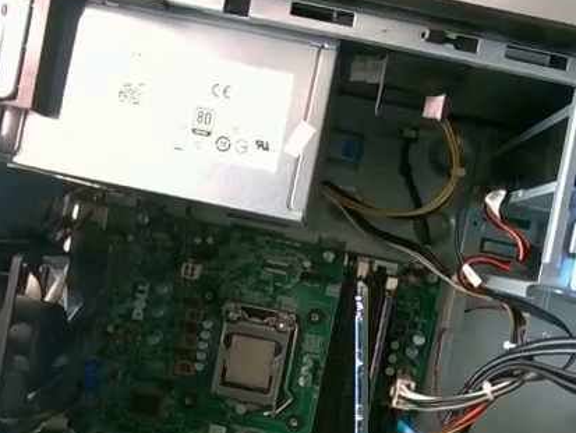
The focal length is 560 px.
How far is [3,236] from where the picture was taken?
0.884 feet

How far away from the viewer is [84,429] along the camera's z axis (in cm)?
38.7

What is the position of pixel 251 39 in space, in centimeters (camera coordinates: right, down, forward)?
(-1.5, -7.6, 24.8)

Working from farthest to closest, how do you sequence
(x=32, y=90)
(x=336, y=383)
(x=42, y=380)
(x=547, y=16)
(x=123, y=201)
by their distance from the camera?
(x=123, y=201), (x=336, y=383), (x=42, y=380), (x=32, y=90), (x=547, y=16)

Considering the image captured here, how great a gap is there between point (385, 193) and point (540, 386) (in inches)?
7.16

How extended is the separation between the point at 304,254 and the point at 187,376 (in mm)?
117

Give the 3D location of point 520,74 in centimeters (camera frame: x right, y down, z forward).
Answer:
(9.8, -6.0, 23.1)

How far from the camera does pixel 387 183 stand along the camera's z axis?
39.1 centimetres

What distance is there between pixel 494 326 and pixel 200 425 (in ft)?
0.72

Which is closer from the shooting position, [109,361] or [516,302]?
[516,302]

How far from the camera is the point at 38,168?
254mm

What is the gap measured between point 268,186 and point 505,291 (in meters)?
0.13

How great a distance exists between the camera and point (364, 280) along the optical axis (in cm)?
36.7

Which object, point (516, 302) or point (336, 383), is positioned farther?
point (336, 383)

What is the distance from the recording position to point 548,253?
226mm

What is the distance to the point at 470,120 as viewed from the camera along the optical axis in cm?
37.8

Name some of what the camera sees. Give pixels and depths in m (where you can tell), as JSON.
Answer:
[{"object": "processor socket", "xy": [250, 362], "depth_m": 0.375}, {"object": "stick", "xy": [360, 372]}]

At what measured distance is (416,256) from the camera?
37.1cm
